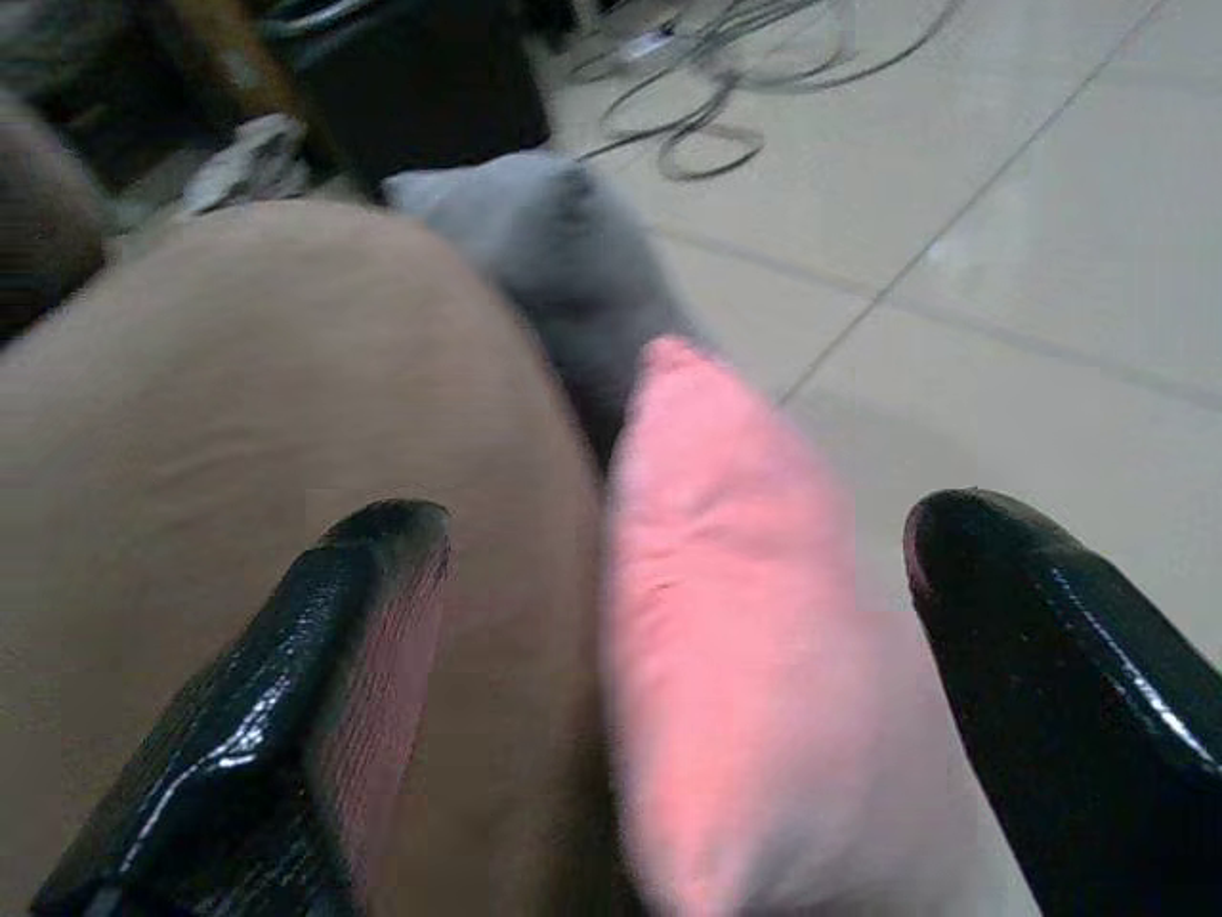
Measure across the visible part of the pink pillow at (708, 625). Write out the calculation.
Real size ~ 12.0 cm
Edges: (603, 637), (860, 610)
Size in pixels = sqrt((860 - 603)**2 + (637 - 610)**2) = 258 px
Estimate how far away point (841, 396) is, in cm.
84.6
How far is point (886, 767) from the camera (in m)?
0.344
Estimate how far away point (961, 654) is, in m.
0.089
